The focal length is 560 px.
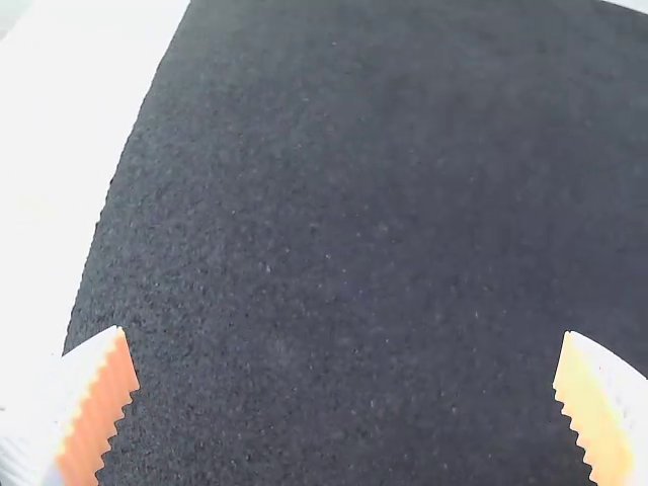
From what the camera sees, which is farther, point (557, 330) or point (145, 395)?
point (557, 330)

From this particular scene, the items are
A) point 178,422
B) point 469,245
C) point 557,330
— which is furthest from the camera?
point 469,245

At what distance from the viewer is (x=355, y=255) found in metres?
0.32

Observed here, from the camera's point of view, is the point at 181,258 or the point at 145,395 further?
the point at 181,258

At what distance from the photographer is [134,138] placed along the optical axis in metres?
0.37

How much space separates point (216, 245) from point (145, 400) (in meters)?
0.10

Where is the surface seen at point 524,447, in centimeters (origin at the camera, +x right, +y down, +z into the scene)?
(8.9, 9.9, 25.6)

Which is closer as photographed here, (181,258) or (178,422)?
(178,422)

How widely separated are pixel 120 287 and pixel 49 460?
0.23 meters

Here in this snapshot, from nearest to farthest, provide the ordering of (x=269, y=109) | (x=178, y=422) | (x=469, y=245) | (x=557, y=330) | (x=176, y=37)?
(x=178, y=422) → (x=557, y=330) → (x=469, y=245) → (x=269, y=109) → (x=176, y=37)

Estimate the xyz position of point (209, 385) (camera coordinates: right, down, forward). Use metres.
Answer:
(-0.070, 0.066, 0.267)

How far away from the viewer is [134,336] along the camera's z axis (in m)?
0.28

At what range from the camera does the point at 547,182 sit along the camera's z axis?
367 millimetres

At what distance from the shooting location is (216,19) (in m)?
0.47

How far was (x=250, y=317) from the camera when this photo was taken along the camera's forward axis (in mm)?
292

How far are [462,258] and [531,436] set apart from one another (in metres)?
0.12

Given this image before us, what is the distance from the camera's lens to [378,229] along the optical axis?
33.2cm

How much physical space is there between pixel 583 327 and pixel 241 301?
0.20m

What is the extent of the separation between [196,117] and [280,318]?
0.18 m

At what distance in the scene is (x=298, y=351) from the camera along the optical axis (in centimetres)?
28.2

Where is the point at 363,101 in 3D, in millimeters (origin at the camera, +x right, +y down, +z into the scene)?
(11, -112, 403)

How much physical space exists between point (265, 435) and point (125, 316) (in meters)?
0.10

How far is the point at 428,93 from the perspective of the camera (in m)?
0.41
